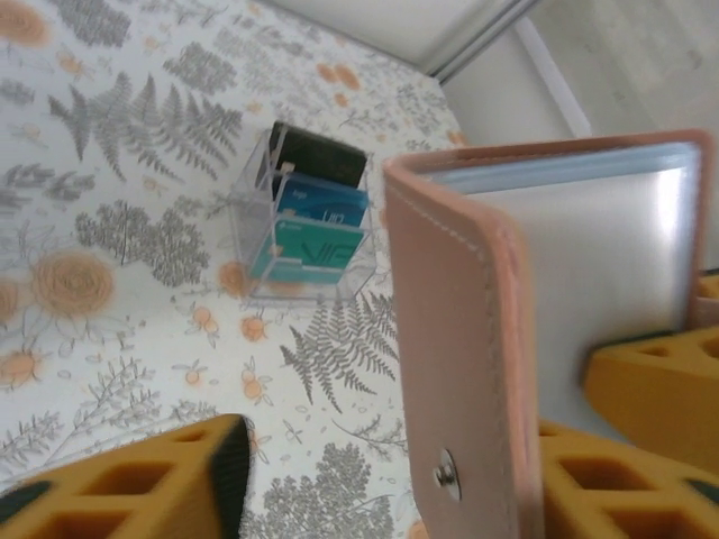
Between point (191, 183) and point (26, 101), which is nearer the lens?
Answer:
point (26, 101)
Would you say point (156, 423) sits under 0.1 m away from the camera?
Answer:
No
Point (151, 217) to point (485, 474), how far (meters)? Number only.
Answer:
0.293
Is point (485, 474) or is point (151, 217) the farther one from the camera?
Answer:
point (151, 217)
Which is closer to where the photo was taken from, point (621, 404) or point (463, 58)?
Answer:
point (621, 404)
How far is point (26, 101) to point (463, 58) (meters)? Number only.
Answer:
0.692
